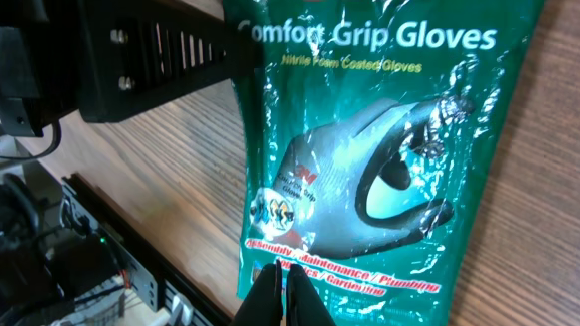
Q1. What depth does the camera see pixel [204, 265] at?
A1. approximately 347 millimeters

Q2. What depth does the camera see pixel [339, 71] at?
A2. approximately 161 millimeters

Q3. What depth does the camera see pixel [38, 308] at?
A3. approximately 318 millimeters

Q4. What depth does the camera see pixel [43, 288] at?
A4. approximately 330 millimeters

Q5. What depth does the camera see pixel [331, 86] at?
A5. approximately 164 millimeters

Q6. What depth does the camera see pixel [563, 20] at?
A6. approximately 127 millimeters

